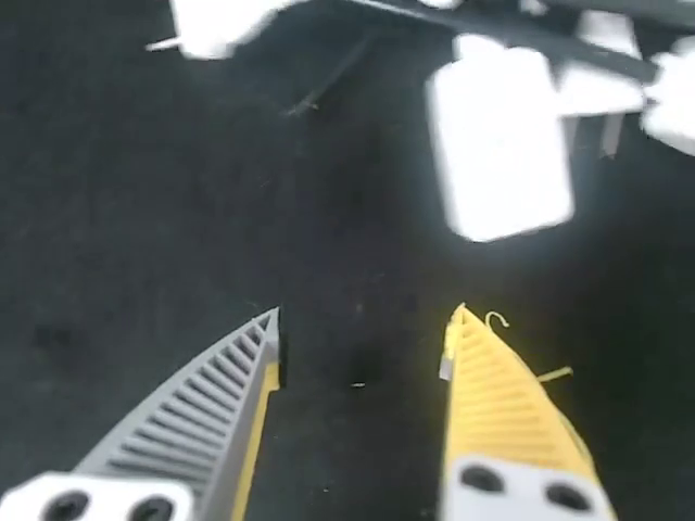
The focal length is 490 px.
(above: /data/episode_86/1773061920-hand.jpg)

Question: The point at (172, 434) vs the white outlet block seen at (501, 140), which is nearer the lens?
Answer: the point at (172, 434)

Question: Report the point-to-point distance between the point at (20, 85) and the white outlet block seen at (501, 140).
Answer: 0.139 metres

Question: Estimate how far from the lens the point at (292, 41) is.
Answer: 0.145 metres

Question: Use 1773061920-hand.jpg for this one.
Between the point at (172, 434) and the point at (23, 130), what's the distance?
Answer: 0.112 metres

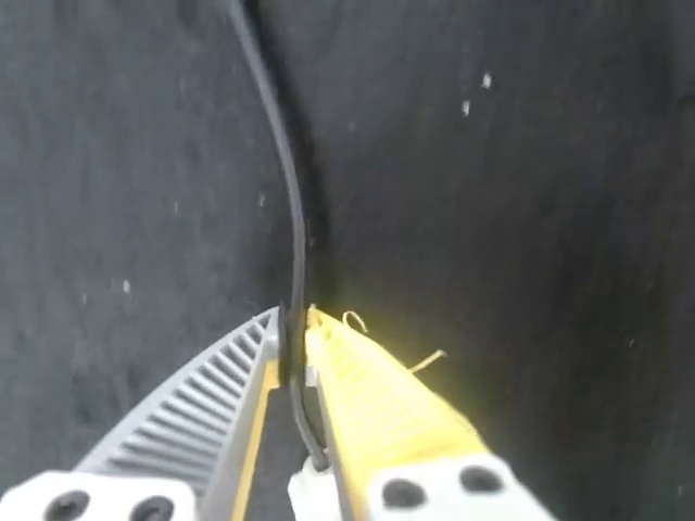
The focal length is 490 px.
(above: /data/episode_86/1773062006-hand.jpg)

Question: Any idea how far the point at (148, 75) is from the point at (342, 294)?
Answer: 0.064 metres

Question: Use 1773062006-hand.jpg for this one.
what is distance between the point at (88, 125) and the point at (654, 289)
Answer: 0.137 metres

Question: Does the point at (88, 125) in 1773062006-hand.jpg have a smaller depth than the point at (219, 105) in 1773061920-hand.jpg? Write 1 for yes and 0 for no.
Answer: 1

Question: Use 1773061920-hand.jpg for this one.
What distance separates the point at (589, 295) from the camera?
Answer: 0.169 metres

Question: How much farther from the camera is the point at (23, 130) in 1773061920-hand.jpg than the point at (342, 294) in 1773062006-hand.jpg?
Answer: 0.029 metres

